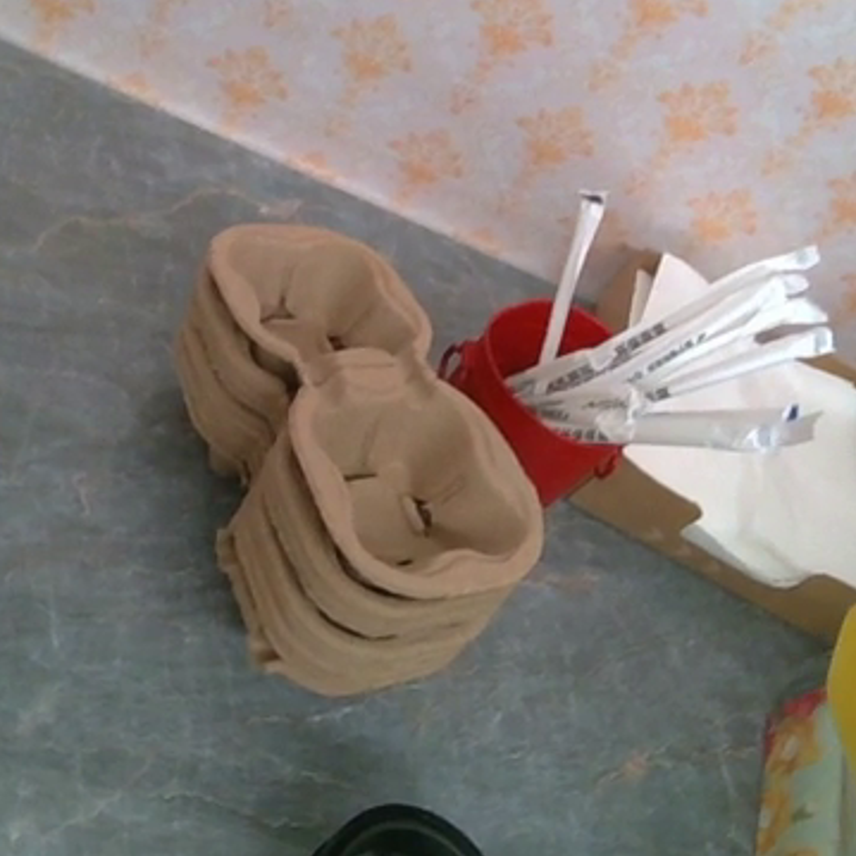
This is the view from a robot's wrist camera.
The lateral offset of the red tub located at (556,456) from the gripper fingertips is 95 millimetres to the right.
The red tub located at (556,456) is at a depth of 468 millimetres.
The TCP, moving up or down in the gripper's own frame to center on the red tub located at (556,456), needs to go 204 millimetres down.
